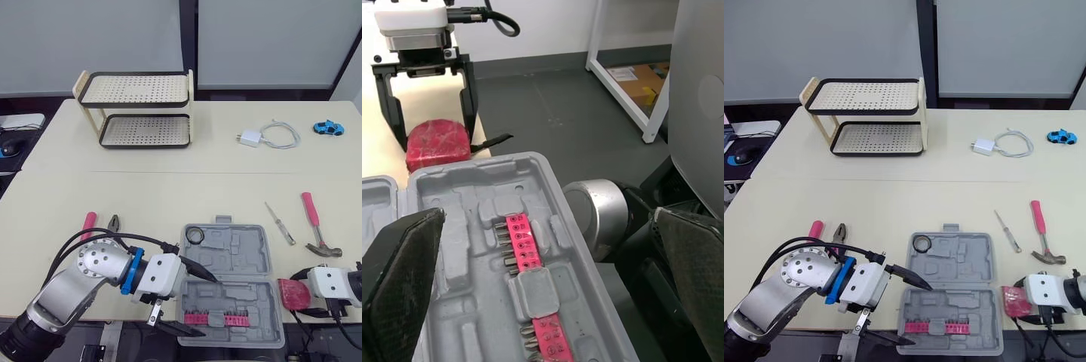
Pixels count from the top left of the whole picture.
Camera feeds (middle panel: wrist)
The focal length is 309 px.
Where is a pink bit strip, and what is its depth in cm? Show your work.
Position in the image: (525, 250)
Endpoints: (512, 244), (534, 238)
Span in the image = √((534 - 512)² + (244 - 238)²) = 23 px
Physical span ≈ 1.6 cm
Distance from the camera = focal length × physical span / span in the image = 309 × 1.6 / 23 = 21.5 cm
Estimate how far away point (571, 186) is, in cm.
35.7
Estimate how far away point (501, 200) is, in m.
0.244
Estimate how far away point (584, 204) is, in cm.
33.4
